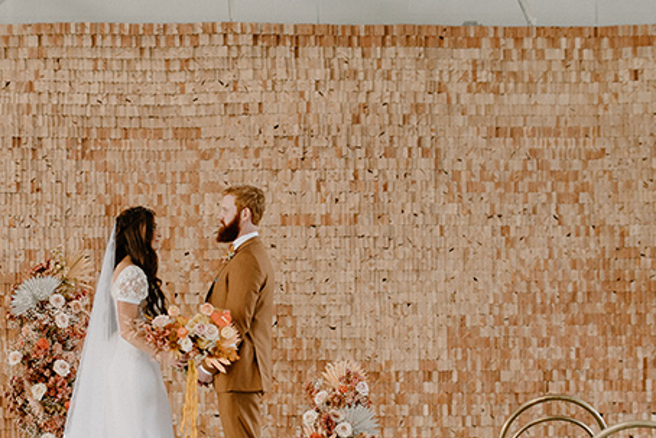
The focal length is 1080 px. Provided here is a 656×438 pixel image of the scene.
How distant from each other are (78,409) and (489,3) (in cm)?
702

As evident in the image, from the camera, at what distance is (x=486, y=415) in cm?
989

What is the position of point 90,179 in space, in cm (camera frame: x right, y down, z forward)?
(-213, -36, 961)

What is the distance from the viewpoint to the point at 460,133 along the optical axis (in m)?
10.1

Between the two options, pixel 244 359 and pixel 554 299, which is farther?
pixel 554 299

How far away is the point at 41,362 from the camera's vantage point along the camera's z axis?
645 centimetres

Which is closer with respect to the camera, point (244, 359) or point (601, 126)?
point (244, 359)

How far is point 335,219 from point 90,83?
2519mm

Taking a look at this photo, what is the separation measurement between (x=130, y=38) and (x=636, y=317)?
205 inches

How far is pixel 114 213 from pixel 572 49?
4.42 metres

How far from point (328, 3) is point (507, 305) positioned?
3.41 meters

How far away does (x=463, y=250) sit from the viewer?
1004 cm

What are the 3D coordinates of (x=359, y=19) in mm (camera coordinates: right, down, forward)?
(286, -1941, 10888)

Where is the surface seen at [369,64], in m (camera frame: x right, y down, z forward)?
(0.36, -1.39, 10.05)

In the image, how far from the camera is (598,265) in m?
10.2

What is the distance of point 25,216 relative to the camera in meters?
9.49

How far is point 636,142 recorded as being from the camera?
34.1ft

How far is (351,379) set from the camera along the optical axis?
6.68m

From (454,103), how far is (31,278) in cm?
479

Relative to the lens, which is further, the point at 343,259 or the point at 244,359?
the point at 343,259

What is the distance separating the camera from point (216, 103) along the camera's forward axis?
9.77m
